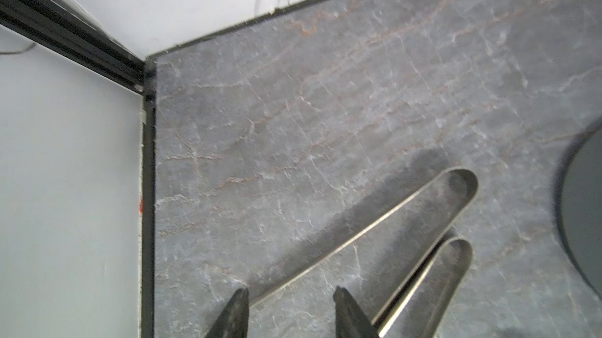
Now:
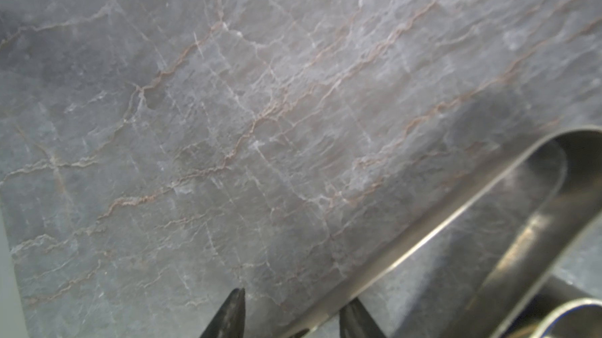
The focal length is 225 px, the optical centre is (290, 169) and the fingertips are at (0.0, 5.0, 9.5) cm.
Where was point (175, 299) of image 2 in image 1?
[253, 237]
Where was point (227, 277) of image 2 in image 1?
[286, 226]
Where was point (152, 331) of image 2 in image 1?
[235, 256]
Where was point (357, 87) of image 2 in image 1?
[365, 135]
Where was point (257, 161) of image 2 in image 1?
[311, 166]
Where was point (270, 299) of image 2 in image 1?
[308, 241]
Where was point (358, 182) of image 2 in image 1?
[362, 181]
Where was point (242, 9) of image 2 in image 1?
[312, 92]
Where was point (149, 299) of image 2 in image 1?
[237, 236]
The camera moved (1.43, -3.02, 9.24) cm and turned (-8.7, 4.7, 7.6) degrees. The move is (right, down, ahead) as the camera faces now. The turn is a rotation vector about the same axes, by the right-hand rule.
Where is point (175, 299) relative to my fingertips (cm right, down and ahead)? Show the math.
In image 1: (253, 237)
Lens distortion: small
Without the rotation = (253, 237) rotated by (8.7, -4.7, -7.6) degrees = (242, 207)
Shift in y = 207 - 299 = -92 px
Pixels from centre = 207 - 169 = 38 px
Depth = (focal length * move down - pixels from centre * move ahead) / shift = (225 * (-3.02) - 38 * 9.24) / (-92) = (-679.5 - 351.12) / (-92) = -1030.62 / (-92) = 11.2 cm
Right of the camera: about -5.7 cm
Down from the camera: about 6.1 cm
Offset = (right, down, depth) - fingertips = (-5.7, 6.1, 11.2) - (0.0, 5.0, 9.5) = (-5.7, 1.1, 1.7) cm
Between the fingers? no
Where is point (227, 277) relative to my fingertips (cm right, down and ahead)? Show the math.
In image 1: (286, 226)
Lens distortion: small
Without the rotation = (286, 226) rotated by (8.7, -4.7, -7.6) degrees = (273, 192)
Shift in y = 192 - 277 = -85 px
Pixels from centre = 192 - 169 = 23 px
Depth = (focal length * move down - pixels from centre * move ahead) / shift = (225 * (-3.02) - 23 * 9.24) / (-85) = (-679.5 - 212.52) / (-85) = -892.02 / (-85) = 10.5 cm
Right of the camera: about -2.9 cm
Down from the camera: about 4.7 cm
Offset = (right, down, depth) - fingertips = (-2.9, 4.7, 10.5) - (0.0, 5.0, 9.5) = (-2.9, -0.3, 1.0) cm
Between the fingers? maybe
